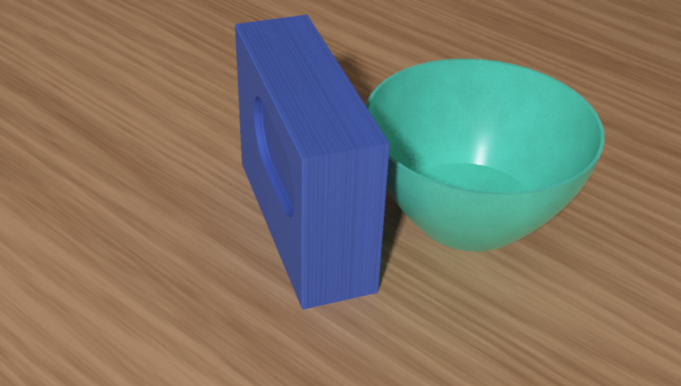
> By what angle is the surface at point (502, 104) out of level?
around 69°
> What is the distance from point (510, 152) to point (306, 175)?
around 15.4 centimeters
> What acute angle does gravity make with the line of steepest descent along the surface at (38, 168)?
around 90°
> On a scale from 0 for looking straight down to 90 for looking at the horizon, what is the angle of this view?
around 51°
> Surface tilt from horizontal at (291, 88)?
around 0°
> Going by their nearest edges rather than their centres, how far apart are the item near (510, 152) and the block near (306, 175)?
around 0.8 centimeters
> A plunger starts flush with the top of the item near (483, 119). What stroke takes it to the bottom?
around 4.9 centimeters
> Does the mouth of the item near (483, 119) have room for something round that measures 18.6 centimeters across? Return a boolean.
false
